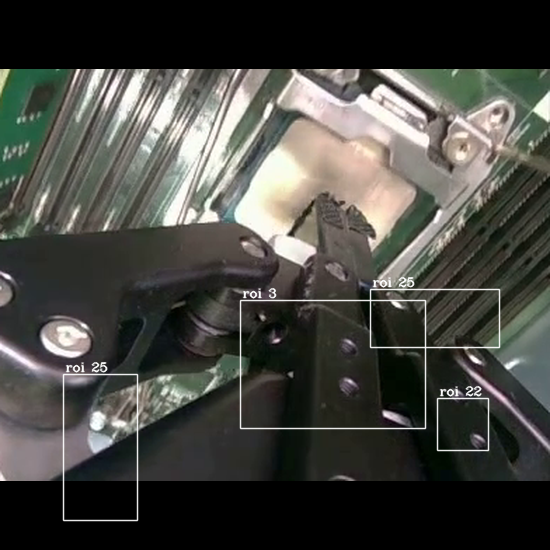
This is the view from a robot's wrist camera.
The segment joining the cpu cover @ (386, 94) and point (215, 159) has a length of 0.052 m.
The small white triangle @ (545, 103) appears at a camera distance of 0.151 m.
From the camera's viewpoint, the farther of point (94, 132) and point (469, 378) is point (94, 132).
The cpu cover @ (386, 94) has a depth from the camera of 0.146 m.
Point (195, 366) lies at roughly 0.108 m from the camera.
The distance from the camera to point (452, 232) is 0.174 m.
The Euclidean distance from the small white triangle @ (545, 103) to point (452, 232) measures 0.046 m.
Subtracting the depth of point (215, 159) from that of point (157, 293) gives -0.070 m.
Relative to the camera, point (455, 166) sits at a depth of 0.160 m.
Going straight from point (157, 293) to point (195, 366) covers 0.022 m.
